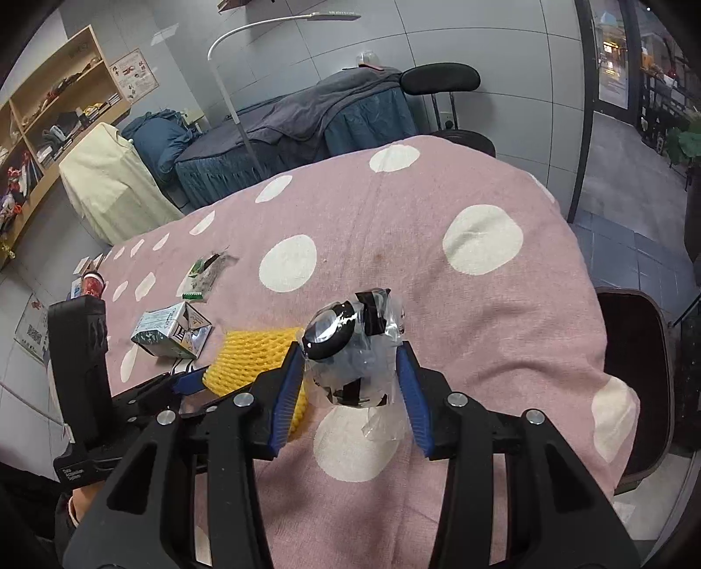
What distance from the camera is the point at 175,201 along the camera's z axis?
5.746 feet

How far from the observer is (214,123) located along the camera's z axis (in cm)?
216.0

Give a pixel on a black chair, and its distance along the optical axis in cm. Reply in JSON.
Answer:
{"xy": [441, 78], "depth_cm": 77.9}

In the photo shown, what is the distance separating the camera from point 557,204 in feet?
0.915

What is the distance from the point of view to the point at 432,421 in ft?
0.222

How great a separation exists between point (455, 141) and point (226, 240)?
0.857 metres

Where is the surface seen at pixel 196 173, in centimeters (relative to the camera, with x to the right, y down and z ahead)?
(-96.5, -68.7, 137.0)

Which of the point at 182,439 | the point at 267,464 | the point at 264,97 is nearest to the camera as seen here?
the point at 182,439

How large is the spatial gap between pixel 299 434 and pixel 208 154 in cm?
137.4

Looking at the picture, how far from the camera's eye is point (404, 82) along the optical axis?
0.839 meters

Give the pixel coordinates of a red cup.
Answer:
(92, 282)

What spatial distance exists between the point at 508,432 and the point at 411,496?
10.2cm

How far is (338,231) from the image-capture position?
0.276 meters

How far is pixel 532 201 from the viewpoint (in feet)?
0.695

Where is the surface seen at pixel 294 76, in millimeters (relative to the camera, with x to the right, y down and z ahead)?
(-353, -1270, 1258)

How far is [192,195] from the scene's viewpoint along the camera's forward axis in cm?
168.8

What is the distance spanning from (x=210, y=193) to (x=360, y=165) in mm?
1458

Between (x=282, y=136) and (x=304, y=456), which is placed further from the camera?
(x=282, y=136)

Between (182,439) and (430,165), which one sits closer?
(182,439)
